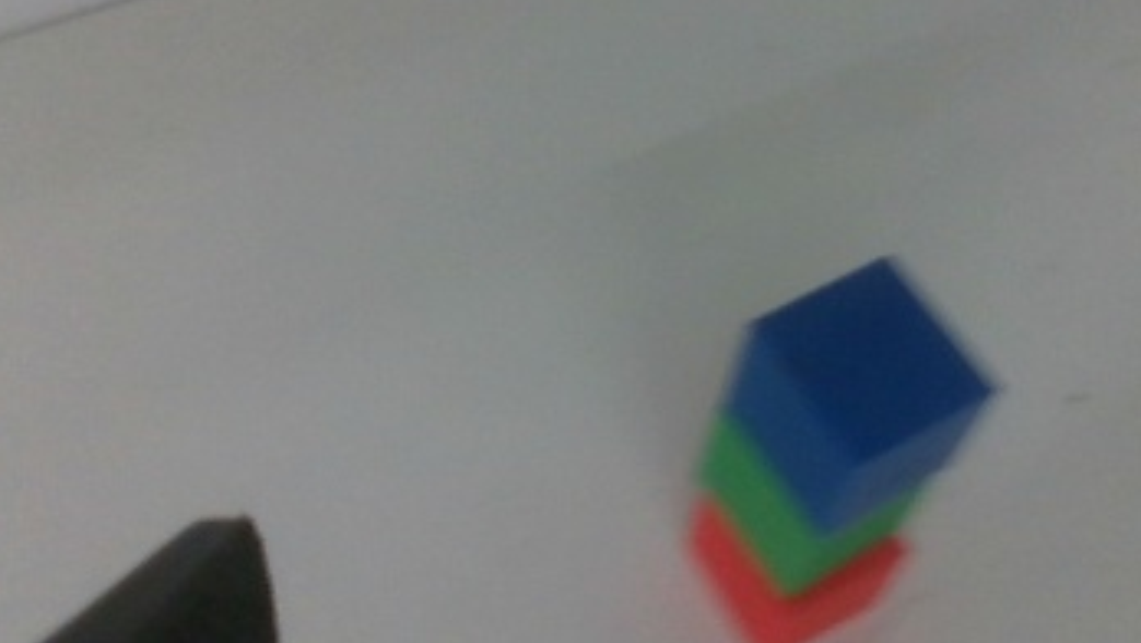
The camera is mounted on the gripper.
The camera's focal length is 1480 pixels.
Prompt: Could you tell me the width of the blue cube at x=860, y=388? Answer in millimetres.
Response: 63 mm wide.

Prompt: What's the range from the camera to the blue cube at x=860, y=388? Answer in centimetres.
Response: It's roughly 40.0 cm from the lens.

